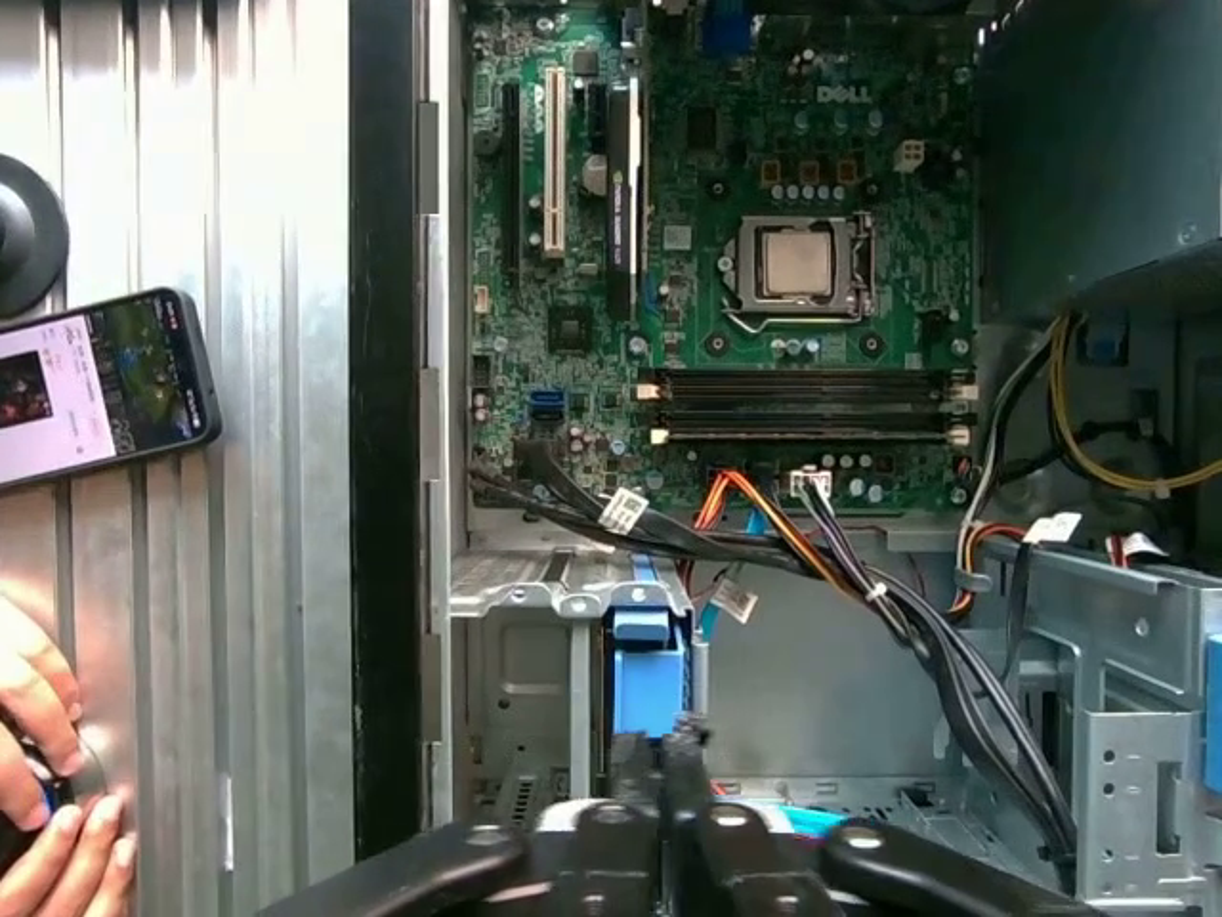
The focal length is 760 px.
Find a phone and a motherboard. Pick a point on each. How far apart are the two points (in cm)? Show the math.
Phone: at (107, 381), depth ≈ 37.0 cm
Motherboard: at (722, 209), depth ≈ 36.5 cm
Gap across the image ≈ 31.4 cm
Depth gap = 37.0 − 36.5 = 0.5 cm
Distance = √(gap across the image² + depth gap²) = √(31.4² + 0.5²) = 31.4 cm
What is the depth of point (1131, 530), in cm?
37.4
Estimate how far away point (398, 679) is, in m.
0.21
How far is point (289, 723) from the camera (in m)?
0.39
